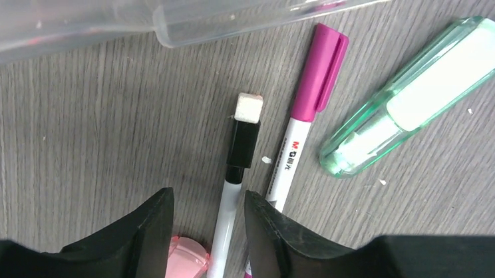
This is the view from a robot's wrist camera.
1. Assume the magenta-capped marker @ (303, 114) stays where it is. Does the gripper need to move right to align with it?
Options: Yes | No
Yes
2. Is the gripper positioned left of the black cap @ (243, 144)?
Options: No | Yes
Yes
